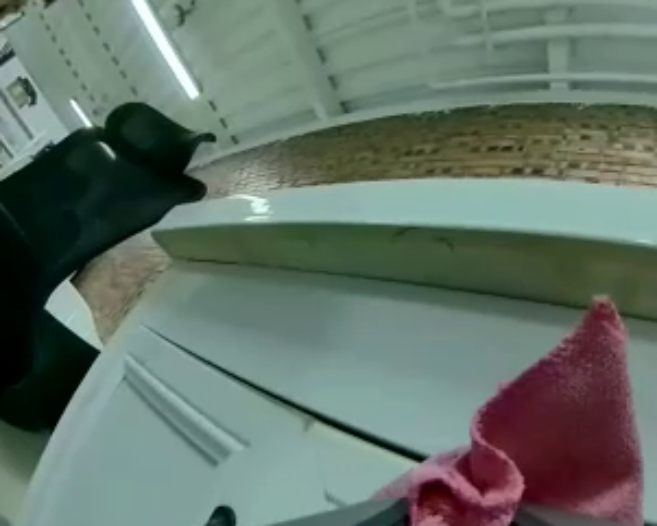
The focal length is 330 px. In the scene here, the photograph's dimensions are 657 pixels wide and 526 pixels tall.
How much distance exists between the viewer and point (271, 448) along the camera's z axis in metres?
0.163

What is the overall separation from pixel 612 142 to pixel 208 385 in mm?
1460

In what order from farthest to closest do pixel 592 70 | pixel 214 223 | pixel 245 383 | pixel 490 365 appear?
pixel 592 70, pixel 214 223, pixel 245 383, pixel 490 365

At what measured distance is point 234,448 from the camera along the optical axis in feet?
0.581

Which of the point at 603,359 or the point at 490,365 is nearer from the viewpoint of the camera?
the point at 603,359

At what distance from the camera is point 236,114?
11.461 feet

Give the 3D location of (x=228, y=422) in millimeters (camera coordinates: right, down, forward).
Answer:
(-66, 92, 194)

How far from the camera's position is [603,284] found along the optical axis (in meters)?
0.110

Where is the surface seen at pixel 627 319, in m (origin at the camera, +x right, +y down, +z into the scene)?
(0.133, 0.020, 0.107)

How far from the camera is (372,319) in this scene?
0.191m

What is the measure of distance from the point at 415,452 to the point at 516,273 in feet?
0.316

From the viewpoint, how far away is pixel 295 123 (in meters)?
3.081

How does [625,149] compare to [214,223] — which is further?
[625,149]

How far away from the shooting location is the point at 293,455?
15.2 centimetres

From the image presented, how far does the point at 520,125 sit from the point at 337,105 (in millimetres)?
1696

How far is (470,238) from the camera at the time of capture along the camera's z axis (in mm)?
146

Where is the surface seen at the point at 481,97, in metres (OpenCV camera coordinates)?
(0.841, -1.055, 1.831)

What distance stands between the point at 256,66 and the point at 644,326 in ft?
11.285

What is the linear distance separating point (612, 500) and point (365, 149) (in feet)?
6.336

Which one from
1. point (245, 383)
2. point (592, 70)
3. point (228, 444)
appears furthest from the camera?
point (592, 70)

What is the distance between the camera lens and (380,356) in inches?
6.59

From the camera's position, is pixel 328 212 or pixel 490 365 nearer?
pixel 490 365

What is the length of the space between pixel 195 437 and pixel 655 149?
1493 millimetres
